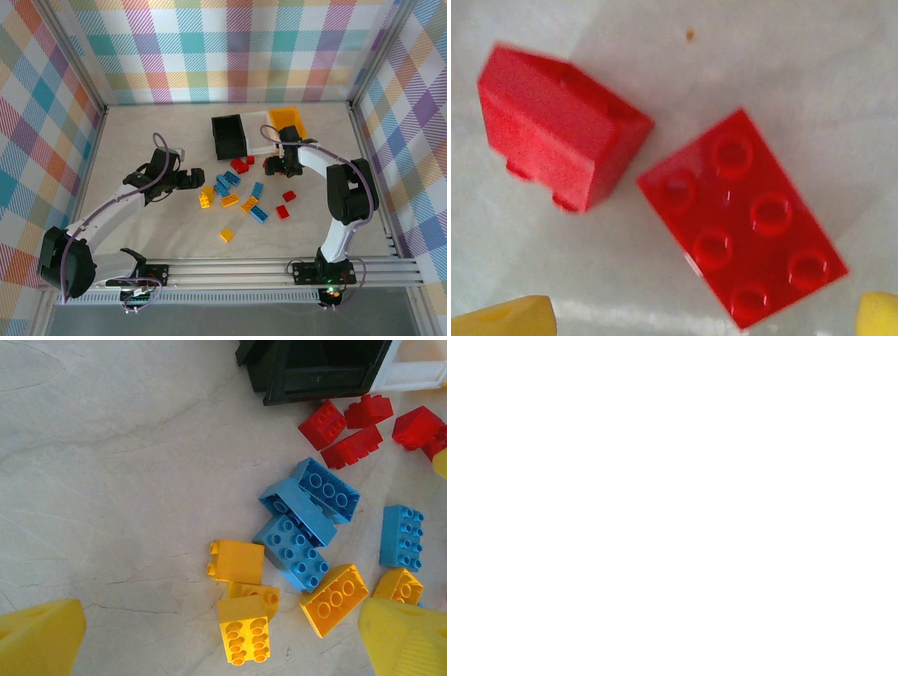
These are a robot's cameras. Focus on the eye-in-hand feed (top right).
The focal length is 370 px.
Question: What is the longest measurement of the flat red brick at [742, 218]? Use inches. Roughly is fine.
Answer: About 2 inches

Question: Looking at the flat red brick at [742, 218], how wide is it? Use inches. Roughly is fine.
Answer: About 1 inch

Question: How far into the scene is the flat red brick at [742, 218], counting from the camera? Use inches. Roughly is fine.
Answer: About 3 inches

